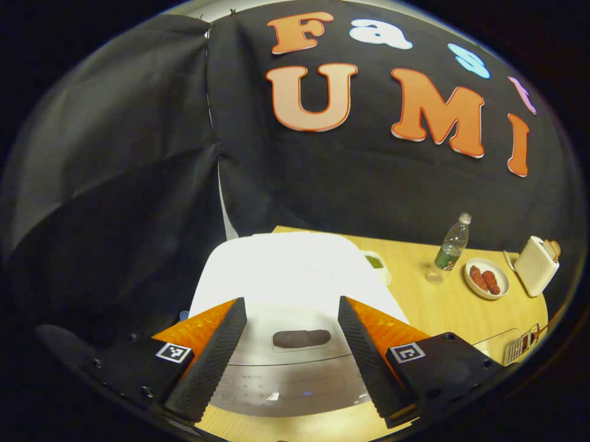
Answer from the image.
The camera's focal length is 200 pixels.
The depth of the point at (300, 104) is 56 cm.
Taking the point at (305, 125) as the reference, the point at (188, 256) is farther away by 11 cm.
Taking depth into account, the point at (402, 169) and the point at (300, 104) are 42 cm apart.
